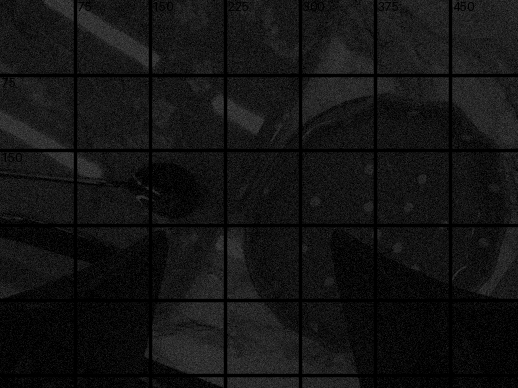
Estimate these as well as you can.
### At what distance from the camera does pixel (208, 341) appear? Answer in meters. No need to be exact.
0.28 m.

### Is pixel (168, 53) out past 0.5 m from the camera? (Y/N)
N.

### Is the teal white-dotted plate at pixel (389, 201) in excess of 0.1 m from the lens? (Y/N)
Y.

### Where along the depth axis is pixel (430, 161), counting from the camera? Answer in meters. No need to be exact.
0.23 m.

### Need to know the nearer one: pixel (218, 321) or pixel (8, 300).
Pixel (8, 300).

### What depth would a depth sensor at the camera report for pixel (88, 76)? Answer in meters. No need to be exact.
0.22 m.

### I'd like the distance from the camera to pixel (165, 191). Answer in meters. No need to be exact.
0.21 m.

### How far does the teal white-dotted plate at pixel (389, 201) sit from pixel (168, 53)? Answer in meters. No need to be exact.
0.19 m.

